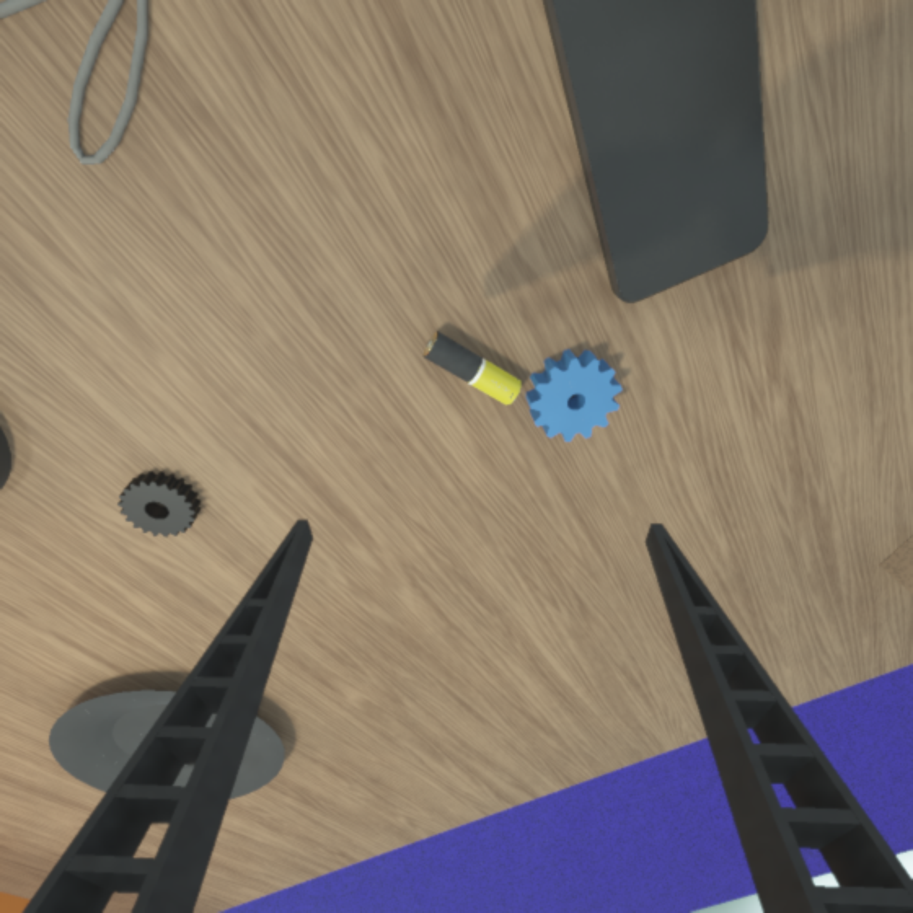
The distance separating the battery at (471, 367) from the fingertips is 4.4 in.
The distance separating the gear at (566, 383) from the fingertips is 5.0 in.
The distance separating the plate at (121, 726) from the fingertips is 16.0 in.
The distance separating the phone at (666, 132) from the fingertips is 7.0 in.
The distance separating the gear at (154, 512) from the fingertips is 8.6 in.
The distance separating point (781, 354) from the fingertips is 8.6 in.
